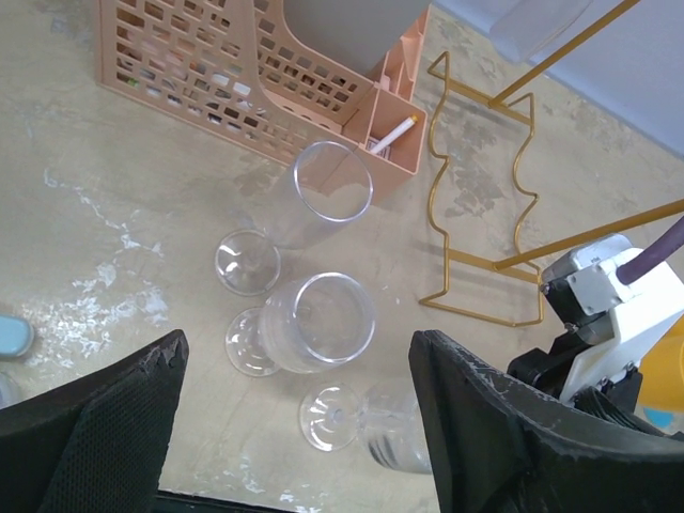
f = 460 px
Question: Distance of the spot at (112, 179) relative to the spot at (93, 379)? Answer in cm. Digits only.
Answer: 38.1

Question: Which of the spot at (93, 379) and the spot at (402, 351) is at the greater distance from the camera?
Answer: spot at (402, 351)

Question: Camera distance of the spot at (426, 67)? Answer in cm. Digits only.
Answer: 65.2

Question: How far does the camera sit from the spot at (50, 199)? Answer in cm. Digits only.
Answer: 40.1

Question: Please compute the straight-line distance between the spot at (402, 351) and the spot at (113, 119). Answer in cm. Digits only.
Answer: 38.4

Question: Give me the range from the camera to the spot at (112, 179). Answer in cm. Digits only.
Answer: 42.8

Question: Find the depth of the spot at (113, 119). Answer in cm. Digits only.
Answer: 44.3

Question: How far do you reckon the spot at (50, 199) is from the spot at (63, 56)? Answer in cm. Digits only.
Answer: 14.8

